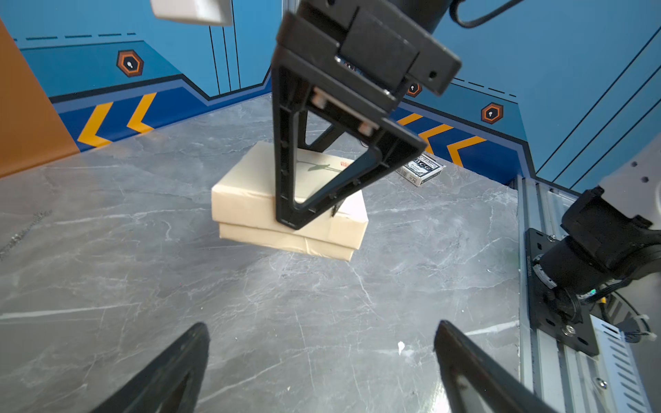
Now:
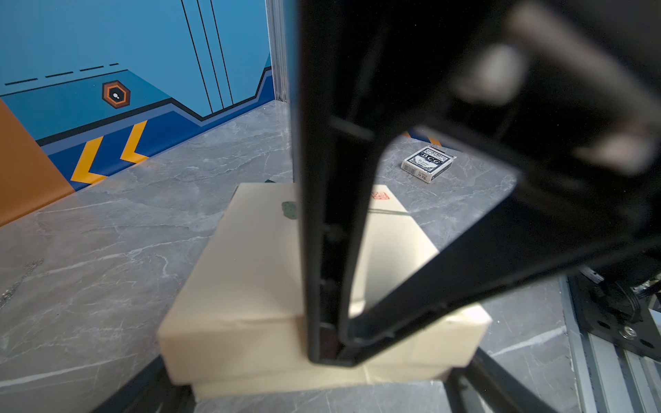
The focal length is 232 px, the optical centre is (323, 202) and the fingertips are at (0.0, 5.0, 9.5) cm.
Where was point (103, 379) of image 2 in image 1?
[108, 321]
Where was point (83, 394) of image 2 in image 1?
[90, 331]
